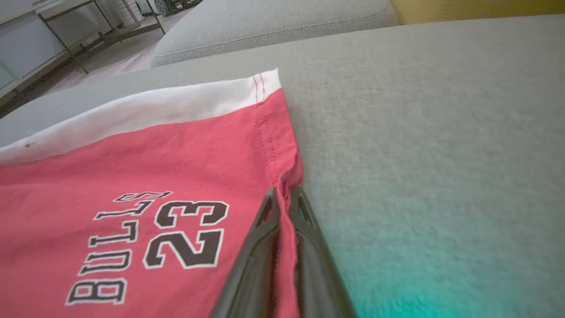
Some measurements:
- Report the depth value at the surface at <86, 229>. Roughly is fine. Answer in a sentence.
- The distance from the camera to the surface at <86, 229> comes out to 10 centimeters.
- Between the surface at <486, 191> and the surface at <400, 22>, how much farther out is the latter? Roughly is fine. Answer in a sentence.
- The offset in depth of the surface at <400, 22> relative to the surface at <486, 191> is 34 centimeters.
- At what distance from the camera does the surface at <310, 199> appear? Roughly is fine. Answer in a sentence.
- The picture puts the surface at <310, 199> at a depth of 10 centimeters.
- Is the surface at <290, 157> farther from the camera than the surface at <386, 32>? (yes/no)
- no
